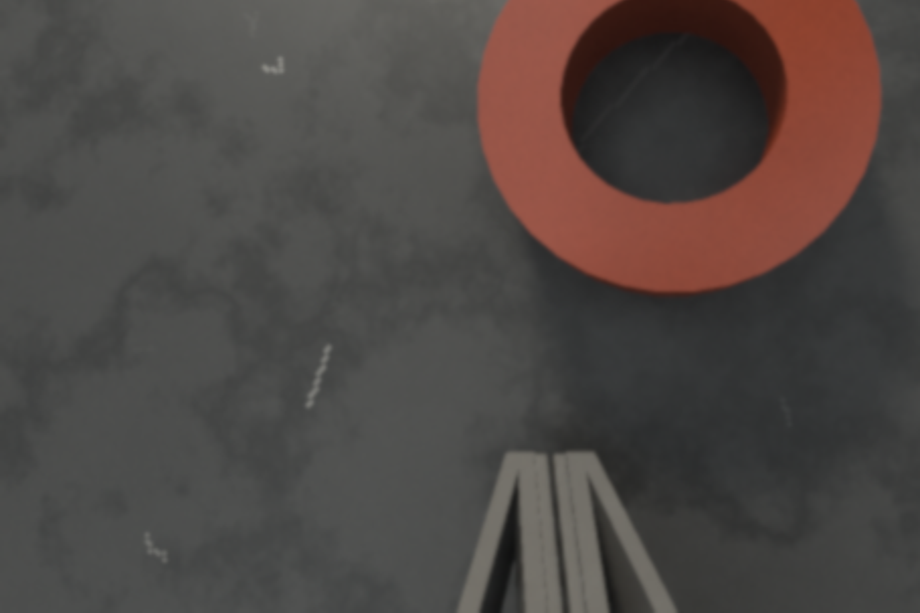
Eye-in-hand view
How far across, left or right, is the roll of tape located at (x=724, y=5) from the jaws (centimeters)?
Right: 2.7 cm

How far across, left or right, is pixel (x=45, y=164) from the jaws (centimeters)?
Left: 9.0 cm

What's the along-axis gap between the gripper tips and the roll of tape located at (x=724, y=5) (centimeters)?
3.3 cm

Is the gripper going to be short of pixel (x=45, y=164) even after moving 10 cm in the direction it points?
No

